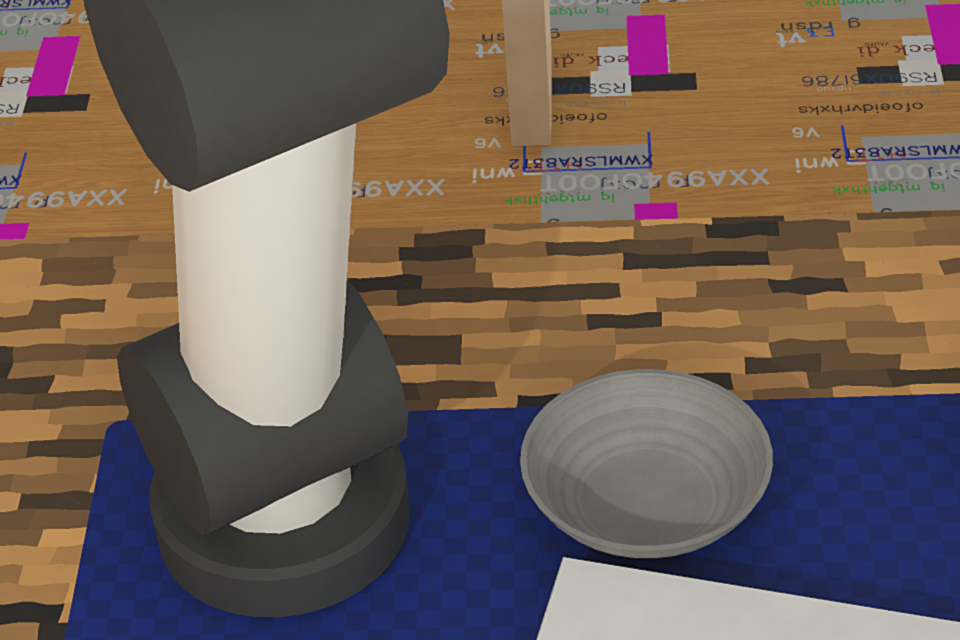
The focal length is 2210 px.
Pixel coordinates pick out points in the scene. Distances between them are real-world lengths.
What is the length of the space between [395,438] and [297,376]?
92mm

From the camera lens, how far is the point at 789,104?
8.282 feet

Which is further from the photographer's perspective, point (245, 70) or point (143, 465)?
point (143, 465)

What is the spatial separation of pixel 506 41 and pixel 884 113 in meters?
0.448

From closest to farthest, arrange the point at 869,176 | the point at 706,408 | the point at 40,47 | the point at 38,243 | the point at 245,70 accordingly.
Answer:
1. the point at 245,70
2. the point at 706,408
3. the point at 38,243
4. the point at 869,176
5. the point at 40,47

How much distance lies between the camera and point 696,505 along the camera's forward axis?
111.2cm

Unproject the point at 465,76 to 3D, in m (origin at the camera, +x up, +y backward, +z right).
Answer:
(0.287, -2.603, -0.017)

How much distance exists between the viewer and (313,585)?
3.491 feet

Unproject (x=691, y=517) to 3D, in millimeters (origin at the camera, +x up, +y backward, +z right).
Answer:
(-99, -1106, 106)

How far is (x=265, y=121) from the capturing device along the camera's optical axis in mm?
805

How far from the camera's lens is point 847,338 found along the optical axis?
3.942 feet

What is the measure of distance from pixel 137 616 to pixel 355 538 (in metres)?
0.117

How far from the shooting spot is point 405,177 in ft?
8.099

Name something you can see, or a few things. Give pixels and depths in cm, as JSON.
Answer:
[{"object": "bowl", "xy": [646, 462], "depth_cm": 113.6}]

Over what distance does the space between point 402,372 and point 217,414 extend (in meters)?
0.212

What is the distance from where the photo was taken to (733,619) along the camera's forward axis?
1030 millimetres

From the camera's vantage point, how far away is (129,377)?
105.3cm

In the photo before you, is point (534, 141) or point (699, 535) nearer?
point (699, 535)
